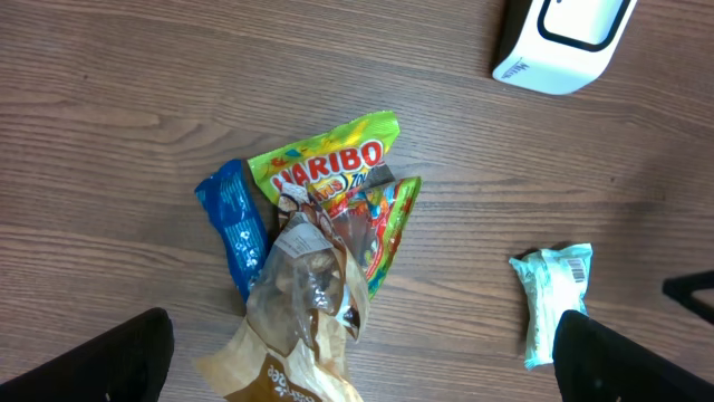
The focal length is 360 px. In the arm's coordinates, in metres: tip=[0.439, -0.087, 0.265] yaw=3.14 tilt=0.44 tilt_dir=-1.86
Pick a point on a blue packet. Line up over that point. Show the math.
Blue packet: at (221, 190)
Where the gripper would land: (324, 236)
Gap right in the picture ~ -0.085 m
Gap up in the picture ~ 0.035 m
Picture right, in the arm's axes = (cos(yaw), sin(yaw)) = (cos(3.14), sin(3.14)) = (-1.000, 0.002)
Picture up, in the arm's axes = (-sin(yaw), cos(yaw)) = (-0.002, -1.000)
Move = gap right * picture right + gap up * picture up = -0.085 * (-1.000, 0.002) + 0.035 * (-0.002, -1.000) = (0.085, -0.035) m
Goal = tip + move = (0.439, -0.087) + (0.085, -0.035) = (0.524, -0.122) m
Distance to move = sqrt(0.085**2 + (-0.035)**2) = 0.092 m
Lined up before the move (within 0.02 m)? 0.092 >= 0.02, so no
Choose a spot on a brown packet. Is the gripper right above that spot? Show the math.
Brown packet: at (281, 363)
Where the gripper would land: (324, 236)
Gap right in the picture ~ -0.032 m
Gap up in the picture ~ -0.093 m
Picture right, in the arm's axes = (cos(yaw), sin(yaw)) = (cos(3.14), sin(3.14)) = (-1.000, 0.002)
Picture up, in the arm's axes = (-sin(yaw), cos(yaw)) = (-0.002, -1.000)
Move = gap right * picture right + gap up * picture up = -0.032 * (-1.000, 0.002) + (-0.093) * (-0.002, -1.000) = (0.032, 0.093) m
Goal = tip + move = (0.439, -0.087) + (0.032, 0.093) = (0.471, 0.006) m
Distance to move = sqrt(0.032**2 + 0.093**2) = 0.098 m
Lined up (within 0.02 m)? 0.098 >= 0.02, so no
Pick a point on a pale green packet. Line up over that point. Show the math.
Pale green packet: at (553, 271)
Where the gripper would land: (324, 236)
Gap right in the picture ~ 0.234 m
Gap up in the picture ~ -0.044 m
Picture right, in the arm's axes = (cos(yaw), sin(yaw)) = (cos(3.14), sin(3.14)) = (-1.000, 0.002)
Picture up, in the arm's axes = (-sin(yaw), cos(yaw)) = (-0.002, -1.000)
Move = gap right * picture right + gap up * picture up = 0.234 * (-1.000, 0.002) + (-0.044) * (-0.002, -1.000) = (-0.234, 0.044) m
Goal = tip + move = (0.439, -0.087) + (-0.234, 0.044) = (0.205, -0.043) m
Distance to move = sqrt((-0.234)**2 + 0.044**2) = 0.238 m
Lined up before the move (within 0.02 m)? 0.238 >= 0.02, so no
